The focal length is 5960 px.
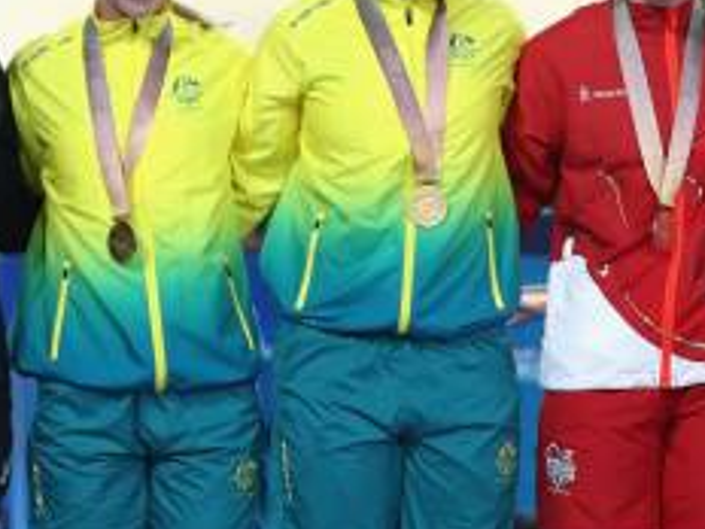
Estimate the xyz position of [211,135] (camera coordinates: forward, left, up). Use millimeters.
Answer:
(9657, 229, 209)

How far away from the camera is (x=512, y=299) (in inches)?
381

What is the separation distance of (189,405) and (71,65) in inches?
23.3

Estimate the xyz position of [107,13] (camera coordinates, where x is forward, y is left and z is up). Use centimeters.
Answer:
(969, 40, 41)

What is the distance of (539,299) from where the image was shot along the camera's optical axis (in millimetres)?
10494

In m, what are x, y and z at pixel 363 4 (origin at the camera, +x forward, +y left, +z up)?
(9.72, -0.02, 0.42)

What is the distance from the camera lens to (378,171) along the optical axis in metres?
9.56

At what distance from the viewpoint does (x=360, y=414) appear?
9520 millimetres

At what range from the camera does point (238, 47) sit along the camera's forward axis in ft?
32.3

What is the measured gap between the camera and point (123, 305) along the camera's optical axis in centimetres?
946

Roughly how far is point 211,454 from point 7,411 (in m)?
0.33

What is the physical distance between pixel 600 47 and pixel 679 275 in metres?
0.42

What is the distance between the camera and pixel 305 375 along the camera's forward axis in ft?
31.5

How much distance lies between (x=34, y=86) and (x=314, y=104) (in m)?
0.46

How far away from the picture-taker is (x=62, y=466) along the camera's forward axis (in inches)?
376

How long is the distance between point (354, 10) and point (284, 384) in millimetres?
619

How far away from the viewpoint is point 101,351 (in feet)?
31.1

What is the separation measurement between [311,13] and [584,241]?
58cm
